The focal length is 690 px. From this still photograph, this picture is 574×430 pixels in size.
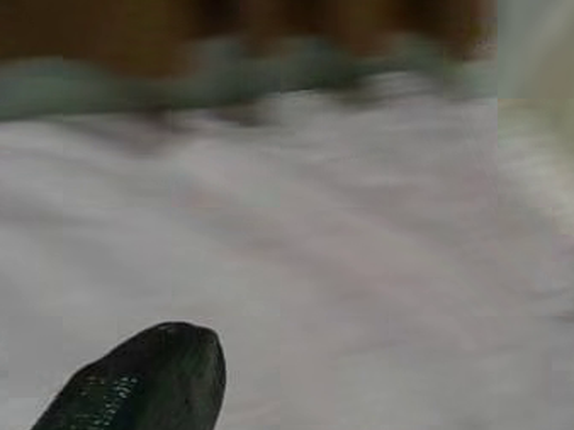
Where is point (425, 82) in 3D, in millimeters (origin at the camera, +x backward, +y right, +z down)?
(-973, 197, -187)

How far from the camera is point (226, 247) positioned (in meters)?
0.657

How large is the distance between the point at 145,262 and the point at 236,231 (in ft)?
0.301

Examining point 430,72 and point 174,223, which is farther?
point 430,72

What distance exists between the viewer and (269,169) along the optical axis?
796mm

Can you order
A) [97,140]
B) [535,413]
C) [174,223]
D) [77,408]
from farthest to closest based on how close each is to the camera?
[97,140]
[174,223]
[535,413]
[77,408]

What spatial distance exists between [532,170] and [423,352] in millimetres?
411

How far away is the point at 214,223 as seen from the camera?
2.284 ft

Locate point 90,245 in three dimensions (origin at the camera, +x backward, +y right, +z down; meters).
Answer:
(-0.672, -0.180, 0.030)

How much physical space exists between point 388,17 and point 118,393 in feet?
2.827

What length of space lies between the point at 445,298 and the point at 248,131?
40.0 cm

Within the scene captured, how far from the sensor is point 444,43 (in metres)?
0.900

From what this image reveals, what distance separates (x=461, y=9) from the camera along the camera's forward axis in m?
0.869

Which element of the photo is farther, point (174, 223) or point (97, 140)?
point (97, 140)

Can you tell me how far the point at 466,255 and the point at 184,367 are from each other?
56.4 centimetres

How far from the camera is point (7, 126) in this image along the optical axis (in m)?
0.905

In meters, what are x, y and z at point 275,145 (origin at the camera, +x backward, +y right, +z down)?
(-0.847, -0.011, -0.082)

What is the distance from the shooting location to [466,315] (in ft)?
1.782

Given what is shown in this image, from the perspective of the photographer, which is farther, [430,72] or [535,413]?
[430,72]

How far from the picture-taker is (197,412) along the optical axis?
0.306 feet

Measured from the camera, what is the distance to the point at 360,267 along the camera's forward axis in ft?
2.015

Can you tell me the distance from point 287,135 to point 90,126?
0.241 m

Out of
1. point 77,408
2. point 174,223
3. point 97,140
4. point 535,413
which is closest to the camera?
point 77,408
